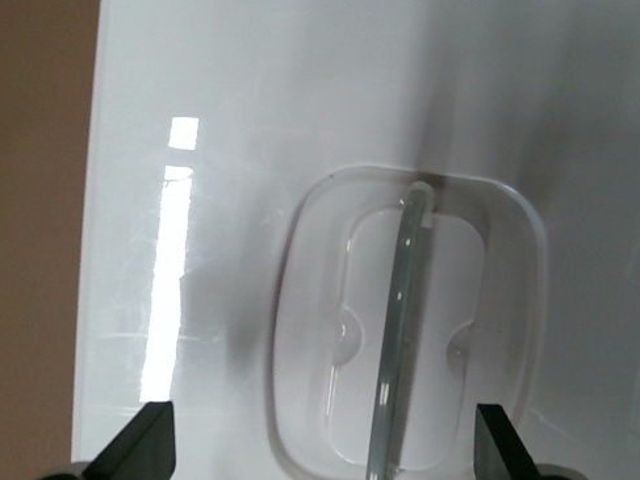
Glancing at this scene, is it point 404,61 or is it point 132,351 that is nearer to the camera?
point 404,61

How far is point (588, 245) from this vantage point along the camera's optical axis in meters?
0.203

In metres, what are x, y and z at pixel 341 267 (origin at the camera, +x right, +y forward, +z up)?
(0.009, 0.210, -0.011)

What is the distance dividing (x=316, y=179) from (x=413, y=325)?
0.240ft

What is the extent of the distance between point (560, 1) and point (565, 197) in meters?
0.077

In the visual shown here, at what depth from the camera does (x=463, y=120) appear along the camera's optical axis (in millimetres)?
198

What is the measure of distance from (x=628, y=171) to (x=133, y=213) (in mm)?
201

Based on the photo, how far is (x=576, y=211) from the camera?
20.1 centimetres

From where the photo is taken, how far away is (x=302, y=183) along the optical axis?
0.207 metres

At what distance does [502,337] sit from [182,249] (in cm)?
13.9

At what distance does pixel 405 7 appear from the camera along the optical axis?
0.192m

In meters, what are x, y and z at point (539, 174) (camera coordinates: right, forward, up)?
(0.090, 0.200, 0.027)

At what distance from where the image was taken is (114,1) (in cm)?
19.7

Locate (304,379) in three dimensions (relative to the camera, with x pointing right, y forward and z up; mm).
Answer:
(-6, 219, -59)

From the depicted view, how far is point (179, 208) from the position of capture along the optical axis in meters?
0.210

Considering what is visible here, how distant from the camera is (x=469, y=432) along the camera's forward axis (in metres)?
0.219

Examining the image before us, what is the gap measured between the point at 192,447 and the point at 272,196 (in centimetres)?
11.2

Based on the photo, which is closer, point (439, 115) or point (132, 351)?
point (439, 115)

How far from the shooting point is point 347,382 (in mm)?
218
